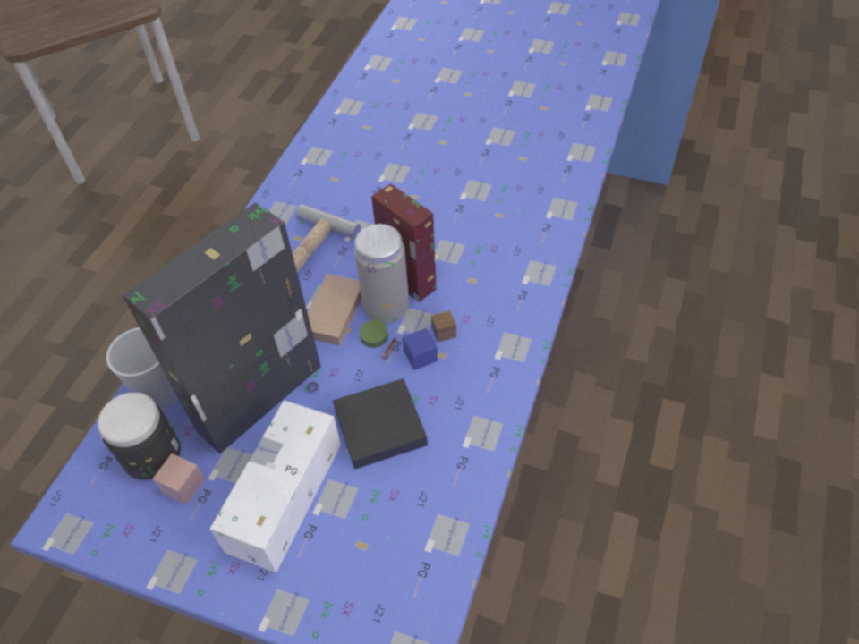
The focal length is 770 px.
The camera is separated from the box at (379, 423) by 102.8 cm.
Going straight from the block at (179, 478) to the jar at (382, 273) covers 37.6 cm.
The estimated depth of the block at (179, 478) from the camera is 97.2 cm.
